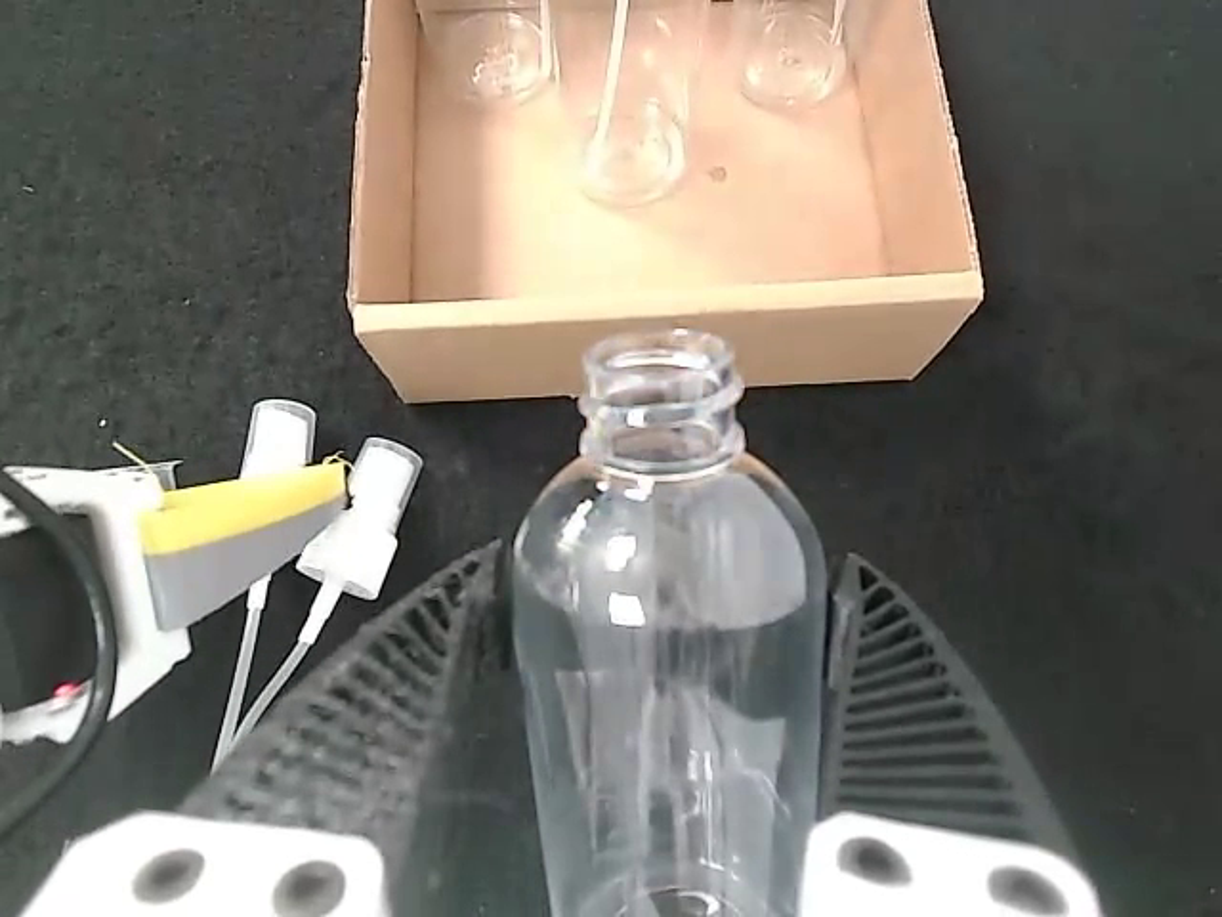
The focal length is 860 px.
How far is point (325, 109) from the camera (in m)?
0.287
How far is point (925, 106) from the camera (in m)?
0.252
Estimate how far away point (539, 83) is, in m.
0.306
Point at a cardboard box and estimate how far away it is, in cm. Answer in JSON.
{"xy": [812, 239], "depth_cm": 28.5}
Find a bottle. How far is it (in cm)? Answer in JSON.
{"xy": [684, 583], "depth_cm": 11.0}
